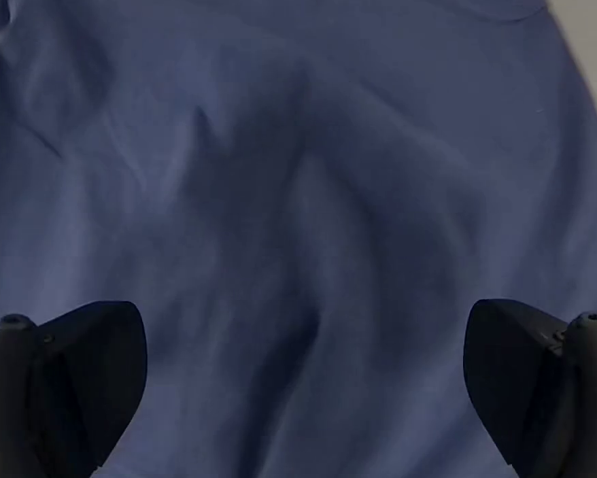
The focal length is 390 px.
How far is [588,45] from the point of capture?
0.224m

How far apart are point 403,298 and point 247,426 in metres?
0.083

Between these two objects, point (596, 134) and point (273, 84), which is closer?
point (273, 84)

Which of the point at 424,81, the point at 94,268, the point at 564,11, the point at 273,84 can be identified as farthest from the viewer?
the point at 564,11

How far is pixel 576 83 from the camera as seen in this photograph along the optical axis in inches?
8.28

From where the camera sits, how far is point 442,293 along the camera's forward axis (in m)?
0.167

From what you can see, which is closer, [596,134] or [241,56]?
[241,56]

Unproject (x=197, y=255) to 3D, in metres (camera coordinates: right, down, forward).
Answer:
(-0.040, 0.008, 0.154)

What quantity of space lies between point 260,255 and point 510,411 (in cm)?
10.9

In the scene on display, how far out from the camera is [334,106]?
175mm

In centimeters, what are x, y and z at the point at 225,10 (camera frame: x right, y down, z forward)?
(-4.1, -12.2, 18.0)

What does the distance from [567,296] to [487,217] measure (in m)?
0.067

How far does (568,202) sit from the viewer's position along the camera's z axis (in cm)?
18.9

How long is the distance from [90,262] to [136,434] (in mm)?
73

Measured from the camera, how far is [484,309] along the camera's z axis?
0.331 feet

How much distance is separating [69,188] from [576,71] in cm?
32.5

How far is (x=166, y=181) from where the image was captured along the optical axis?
0.157m

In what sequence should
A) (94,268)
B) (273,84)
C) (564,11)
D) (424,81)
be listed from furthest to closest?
(564,11) > (424,81) > (273,84) > (94,268)

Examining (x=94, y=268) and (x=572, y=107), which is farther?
(x=572, y=107)

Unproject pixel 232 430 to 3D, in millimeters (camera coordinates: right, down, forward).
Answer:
(-26, 77, 144)

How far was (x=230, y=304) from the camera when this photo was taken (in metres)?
0.153

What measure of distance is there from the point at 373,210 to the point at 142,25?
5.85 inches

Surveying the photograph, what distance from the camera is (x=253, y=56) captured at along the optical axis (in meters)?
0.169
